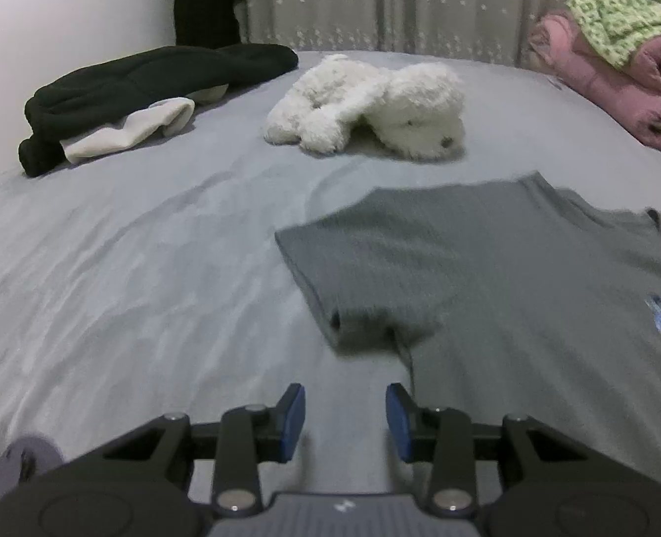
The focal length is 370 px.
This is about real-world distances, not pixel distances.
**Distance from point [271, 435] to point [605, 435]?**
190mm

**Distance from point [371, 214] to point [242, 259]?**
108mm

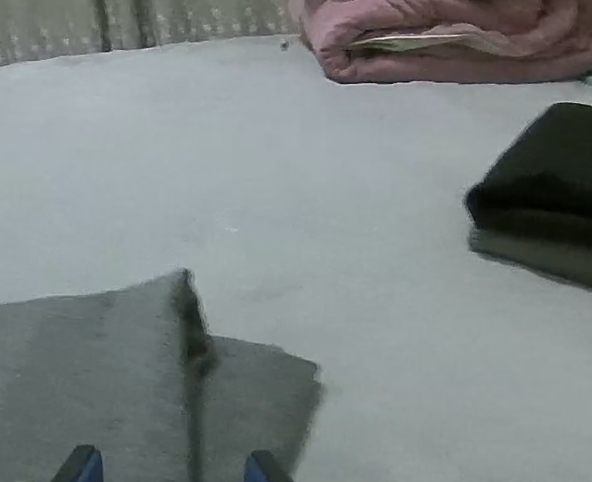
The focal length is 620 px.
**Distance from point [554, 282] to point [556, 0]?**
713mm

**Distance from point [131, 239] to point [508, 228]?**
232mm

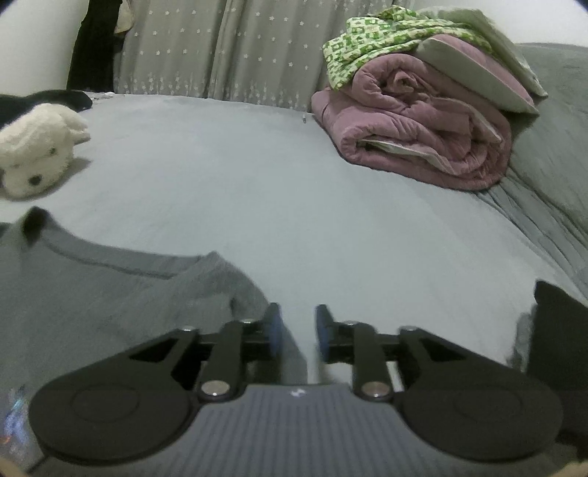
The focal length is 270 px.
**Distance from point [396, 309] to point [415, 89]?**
562mm

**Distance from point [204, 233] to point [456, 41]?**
671mm

